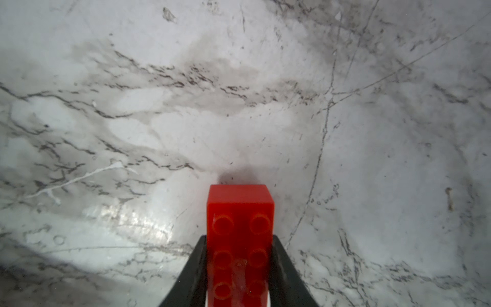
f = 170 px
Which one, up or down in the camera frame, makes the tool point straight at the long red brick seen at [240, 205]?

Up

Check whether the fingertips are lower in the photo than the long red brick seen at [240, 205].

Yes

